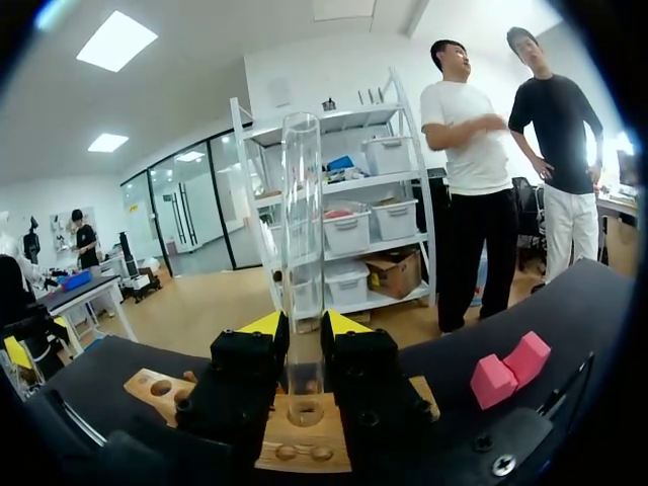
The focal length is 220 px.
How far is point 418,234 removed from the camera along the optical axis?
1270 mm

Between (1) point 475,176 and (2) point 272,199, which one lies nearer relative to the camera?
(1) point 475,176

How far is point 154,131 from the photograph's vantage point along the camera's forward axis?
9.193 ft

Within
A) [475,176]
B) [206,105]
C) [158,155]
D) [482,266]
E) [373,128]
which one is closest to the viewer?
[475,176]

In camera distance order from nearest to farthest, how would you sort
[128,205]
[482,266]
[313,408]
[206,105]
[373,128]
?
[313,408] → [482,266] → [373,128] → [206,105] → [128,205]

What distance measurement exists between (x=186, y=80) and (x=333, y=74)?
210.7 centimetres

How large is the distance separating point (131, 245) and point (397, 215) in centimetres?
409.5

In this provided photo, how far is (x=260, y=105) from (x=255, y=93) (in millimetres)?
150

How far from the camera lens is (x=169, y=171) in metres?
3.291

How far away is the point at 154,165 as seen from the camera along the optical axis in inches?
126.03

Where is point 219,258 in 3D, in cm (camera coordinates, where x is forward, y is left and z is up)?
(354.0, 162.6, -40.3)

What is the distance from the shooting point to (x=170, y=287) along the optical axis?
297.3cm

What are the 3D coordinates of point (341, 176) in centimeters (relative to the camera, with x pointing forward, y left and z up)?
(147.8, -21.7, 42.2)

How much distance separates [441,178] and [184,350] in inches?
103.37

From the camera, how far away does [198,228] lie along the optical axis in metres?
3.468

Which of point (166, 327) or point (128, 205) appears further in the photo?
point (128, 205)

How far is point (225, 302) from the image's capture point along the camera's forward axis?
2251 millimetres

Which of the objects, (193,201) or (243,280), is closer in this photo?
(243,280)

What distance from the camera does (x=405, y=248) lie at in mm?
1511

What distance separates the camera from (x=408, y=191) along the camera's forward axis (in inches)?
65.83

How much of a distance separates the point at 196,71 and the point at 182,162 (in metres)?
1.785

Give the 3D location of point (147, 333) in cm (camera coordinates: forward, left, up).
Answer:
(162.0, 176.3, -105.3)

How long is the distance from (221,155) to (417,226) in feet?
9.950
